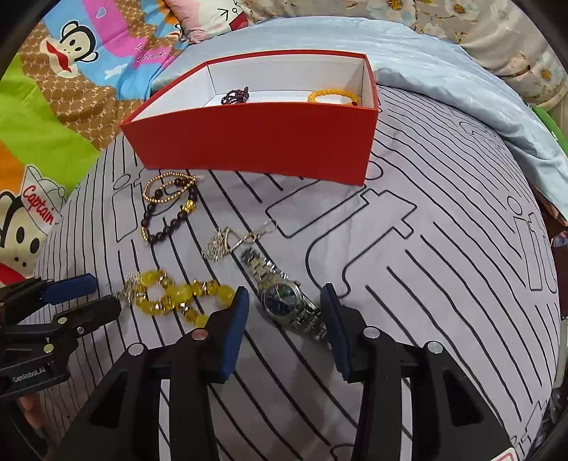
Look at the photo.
Does the wristwatch seen at <287, 304> span more than 0.5 inches in width? Yes or no?
yes

In the wrist camera image, which vertical direction is the red-rimmed box seen at <280, 133> from the wristwatch seen at <287, 304>? Reply with down or up.
up

